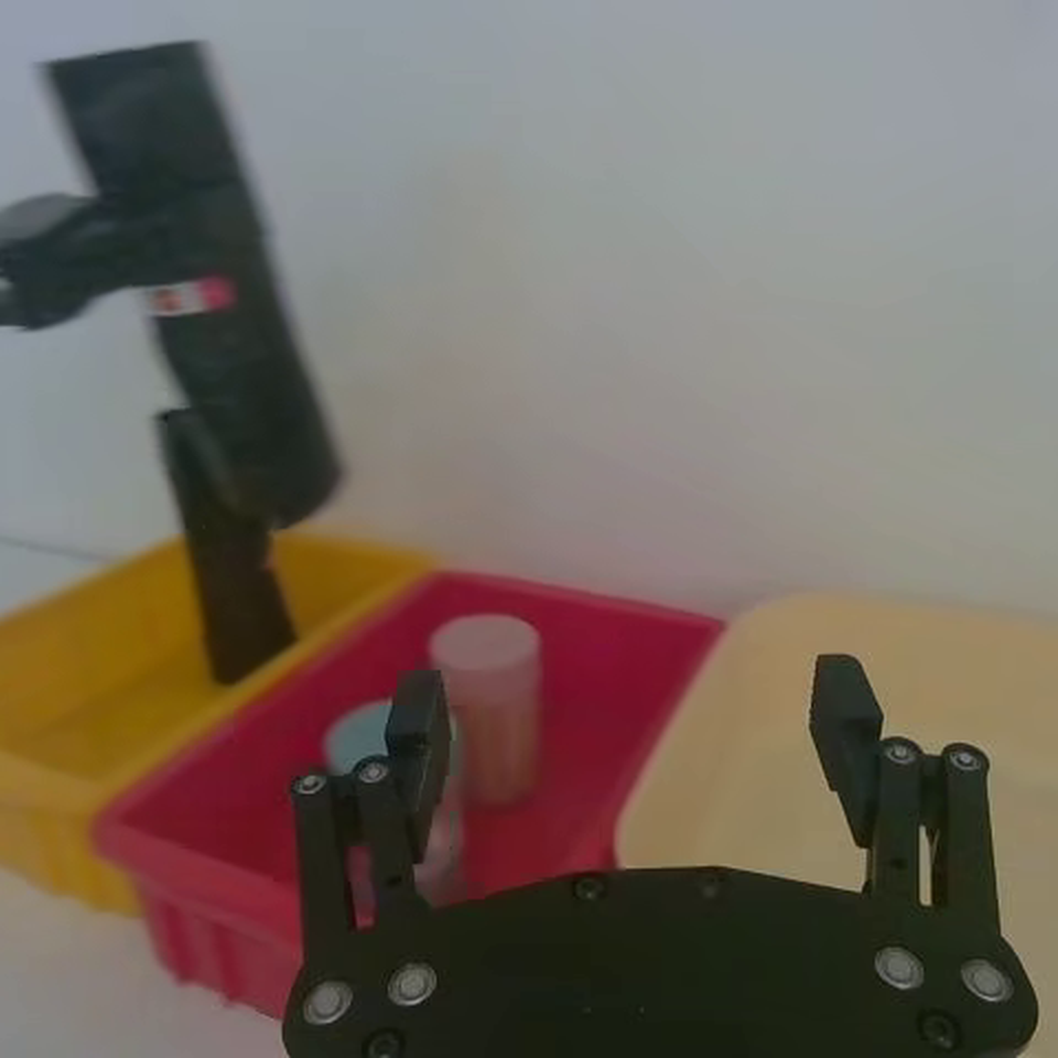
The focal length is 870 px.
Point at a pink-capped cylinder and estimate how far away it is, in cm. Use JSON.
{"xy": [486, 655], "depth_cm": 38.8}
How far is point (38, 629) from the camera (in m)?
0.466
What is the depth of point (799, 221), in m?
0.415
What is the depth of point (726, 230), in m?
0.429
